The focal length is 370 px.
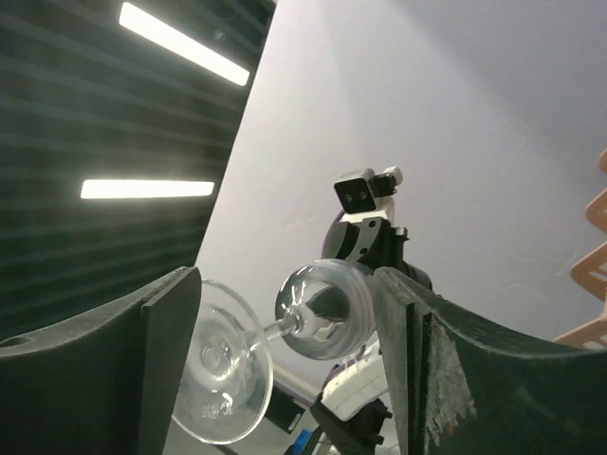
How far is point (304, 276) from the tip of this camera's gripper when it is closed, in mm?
104

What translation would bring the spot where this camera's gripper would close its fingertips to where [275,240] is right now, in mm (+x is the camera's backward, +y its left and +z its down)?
(-808, 65, 7)

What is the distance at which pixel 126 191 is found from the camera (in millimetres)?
2234

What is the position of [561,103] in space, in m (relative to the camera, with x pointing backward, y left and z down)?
(-0.691, -0.483, -0.239)

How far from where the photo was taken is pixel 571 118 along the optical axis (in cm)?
68.8

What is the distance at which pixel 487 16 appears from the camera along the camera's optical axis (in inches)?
28.26

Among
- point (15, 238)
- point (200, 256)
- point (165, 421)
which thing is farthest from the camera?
point (15, 238)

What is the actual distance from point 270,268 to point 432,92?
1.841 feet

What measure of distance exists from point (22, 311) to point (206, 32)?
6.483 feet

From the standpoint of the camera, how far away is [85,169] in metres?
1.993

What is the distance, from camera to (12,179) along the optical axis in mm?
1700

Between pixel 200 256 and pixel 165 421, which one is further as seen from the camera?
pixel 200 256

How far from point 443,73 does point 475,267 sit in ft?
1.343

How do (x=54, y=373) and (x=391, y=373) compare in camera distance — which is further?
(x=391, y=373)

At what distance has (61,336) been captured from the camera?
74mm

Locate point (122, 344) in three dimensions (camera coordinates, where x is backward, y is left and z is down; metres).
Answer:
(-0.085, 0.041, 0.026)

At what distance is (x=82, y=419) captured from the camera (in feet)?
0.228

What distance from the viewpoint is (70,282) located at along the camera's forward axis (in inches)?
87.90

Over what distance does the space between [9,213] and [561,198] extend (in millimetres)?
2164

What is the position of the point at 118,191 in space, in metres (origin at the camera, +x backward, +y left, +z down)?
(-2.178, 1.093, -0.230)

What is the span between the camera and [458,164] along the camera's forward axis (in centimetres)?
77.2

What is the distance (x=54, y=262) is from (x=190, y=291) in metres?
2.378

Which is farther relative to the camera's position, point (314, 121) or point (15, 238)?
point (15, 238)

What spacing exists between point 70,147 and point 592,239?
213.1 cm

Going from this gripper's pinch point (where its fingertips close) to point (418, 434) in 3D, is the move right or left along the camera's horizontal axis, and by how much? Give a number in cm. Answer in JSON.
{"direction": "right", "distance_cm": 3.8}

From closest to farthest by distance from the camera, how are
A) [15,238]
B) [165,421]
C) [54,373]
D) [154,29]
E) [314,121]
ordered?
[54,373]
[165,421]
[314,121]
[15,238]
[154,29]

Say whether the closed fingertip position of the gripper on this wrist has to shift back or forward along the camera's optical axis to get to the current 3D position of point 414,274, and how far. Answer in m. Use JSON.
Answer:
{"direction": "forward", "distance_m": 0.246}
